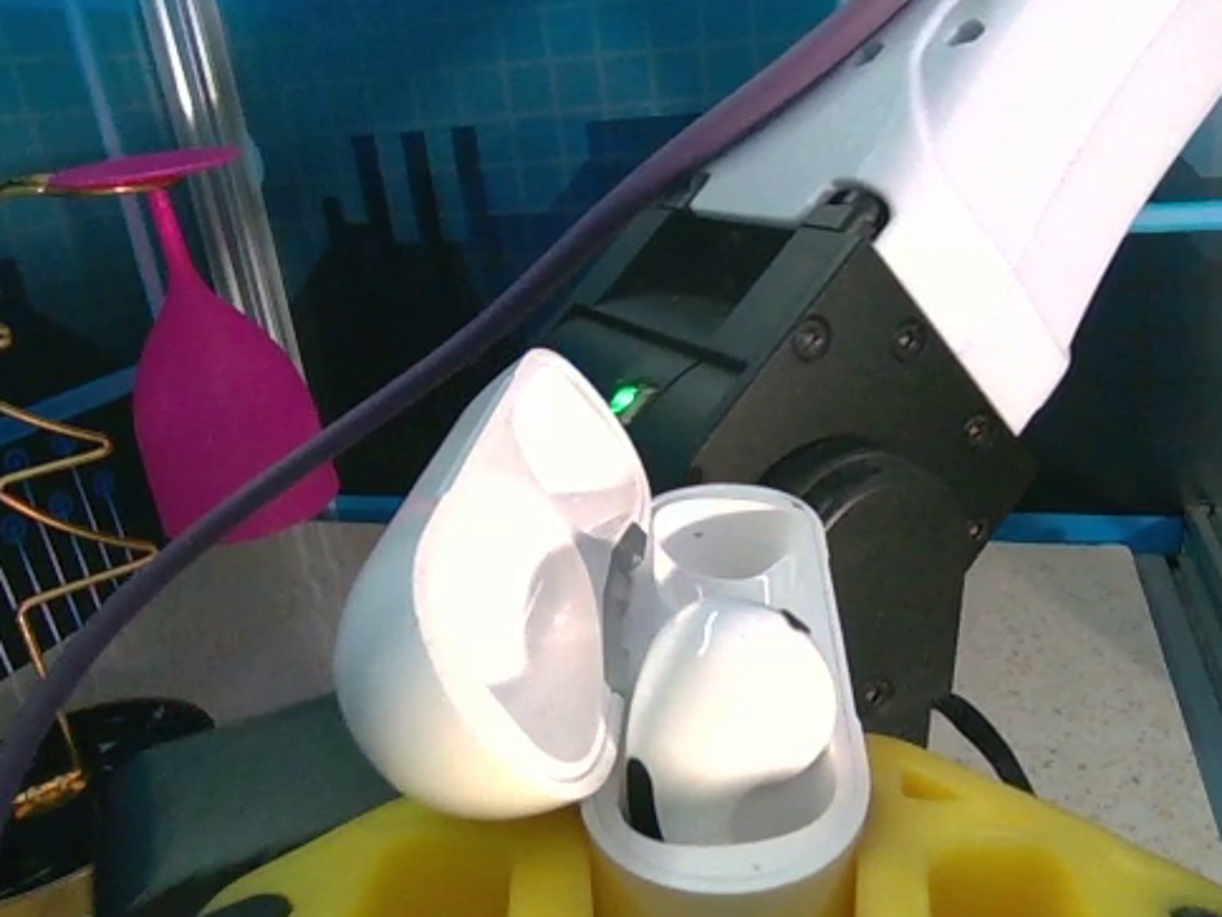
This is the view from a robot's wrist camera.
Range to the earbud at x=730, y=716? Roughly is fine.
7 cm or so.
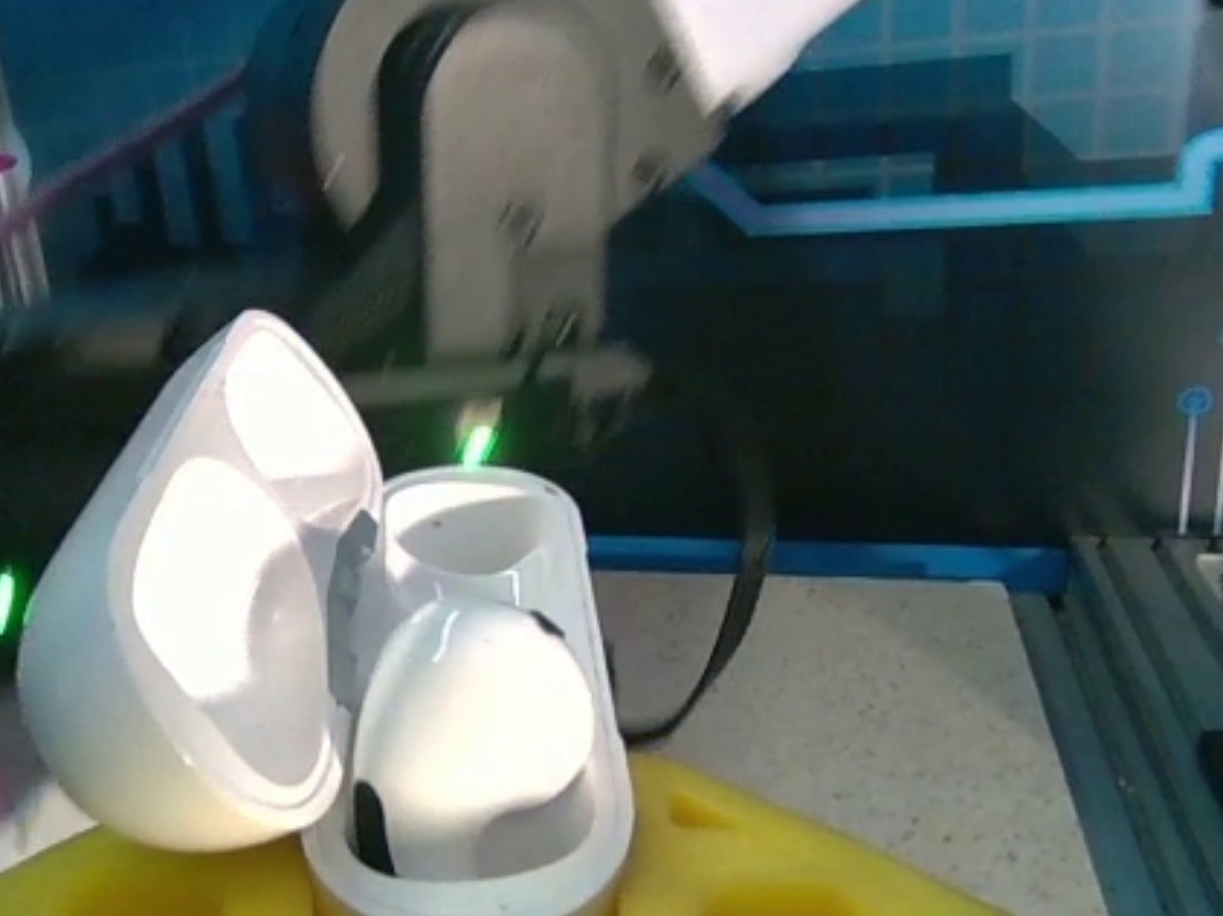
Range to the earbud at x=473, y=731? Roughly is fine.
7 cm or so.
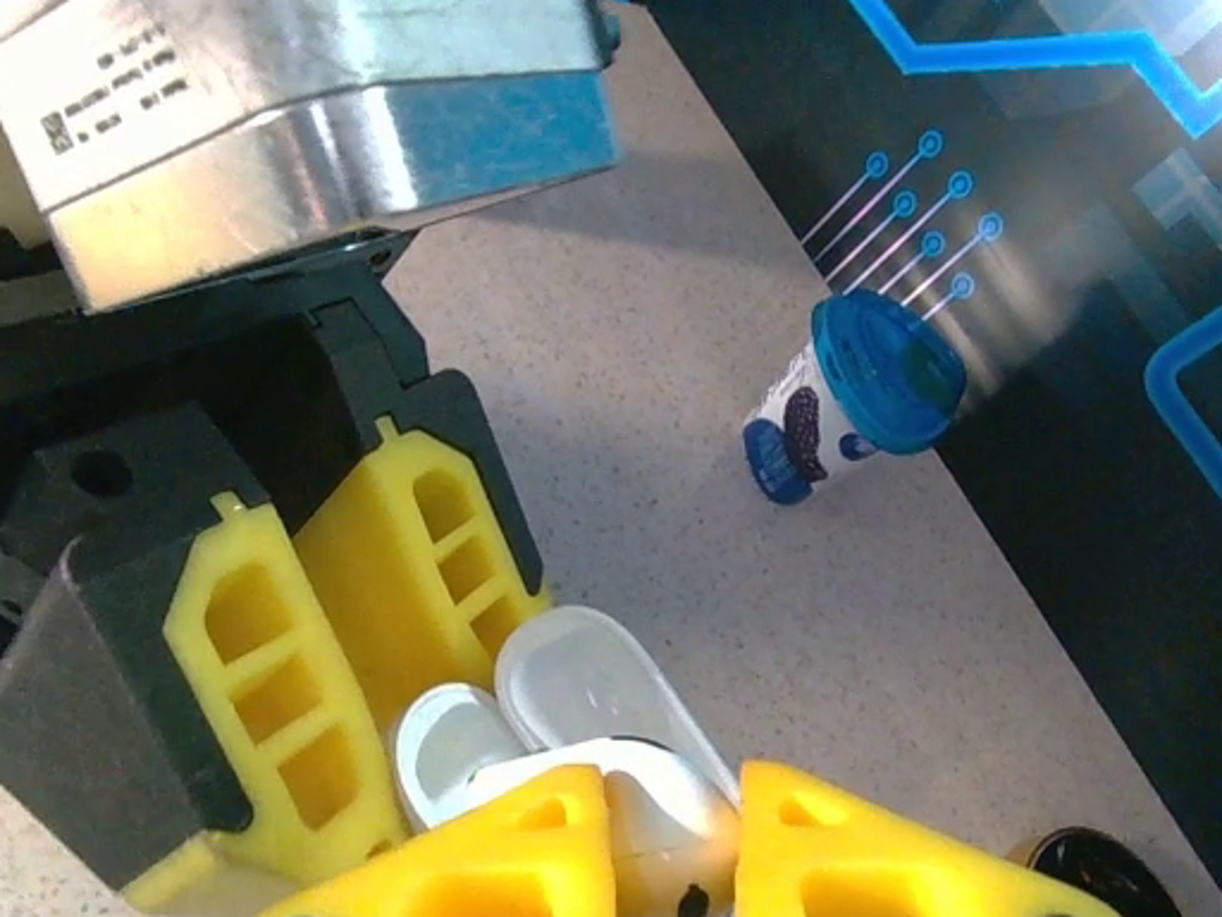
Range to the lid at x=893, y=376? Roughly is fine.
50 cm or so.
